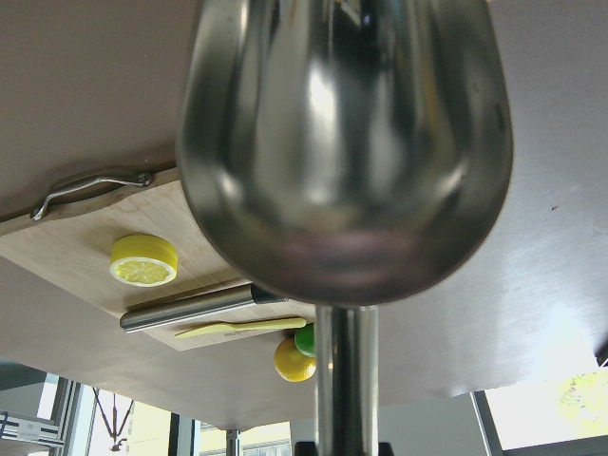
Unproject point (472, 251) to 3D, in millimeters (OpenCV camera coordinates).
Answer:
(47, 7, 123)

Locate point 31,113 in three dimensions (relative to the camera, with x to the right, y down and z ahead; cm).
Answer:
(-18.8, -7.8, 30.1)

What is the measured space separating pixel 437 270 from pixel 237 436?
1.285 m

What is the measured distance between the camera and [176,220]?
38.5cm

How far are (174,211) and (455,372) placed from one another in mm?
787

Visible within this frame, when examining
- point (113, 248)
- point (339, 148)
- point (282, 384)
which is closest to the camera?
point (339, 148)

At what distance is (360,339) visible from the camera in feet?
0.362

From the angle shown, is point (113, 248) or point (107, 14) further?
point (113, 248)

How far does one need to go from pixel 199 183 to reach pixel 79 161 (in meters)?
0.268

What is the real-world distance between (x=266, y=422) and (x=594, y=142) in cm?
108.2

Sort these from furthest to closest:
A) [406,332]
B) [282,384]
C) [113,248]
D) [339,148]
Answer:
[282,384] → [406,332] → [113,248] → [339,148]

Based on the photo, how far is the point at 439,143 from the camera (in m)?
0.108

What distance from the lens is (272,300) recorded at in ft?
1.534

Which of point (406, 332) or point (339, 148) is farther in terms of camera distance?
point (406, 332)

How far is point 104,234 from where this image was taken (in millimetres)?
392

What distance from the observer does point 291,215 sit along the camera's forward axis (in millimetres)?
107

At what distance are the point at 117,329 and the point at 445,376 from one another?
2.267 feet

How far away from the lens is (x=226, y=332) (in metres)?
0.605

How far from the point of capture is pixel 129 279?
1.385 feet

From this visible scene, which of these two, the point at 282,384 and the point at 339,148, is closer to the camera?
the point at 339,148

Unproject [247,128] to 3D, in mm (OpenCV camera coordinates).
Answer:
(-14, -24, 110)

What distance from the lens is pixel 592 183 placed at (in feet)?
1.384

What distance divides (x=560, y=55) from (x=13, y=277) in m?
0.548
